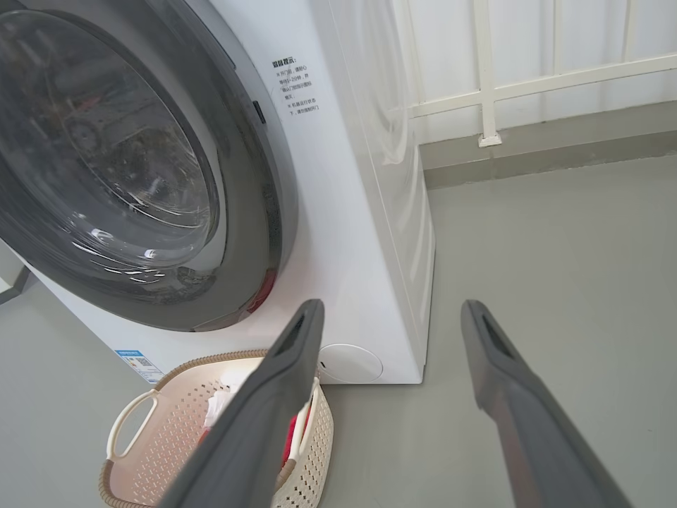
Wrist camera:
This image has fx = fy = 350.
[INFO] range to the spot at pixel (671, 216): 74.5 cm.
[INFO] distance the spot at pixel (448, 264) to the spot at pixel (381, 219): 49.0 cm.
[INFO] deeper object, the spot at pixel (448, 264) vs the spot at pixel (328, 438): The spot at pixel (448, 264).
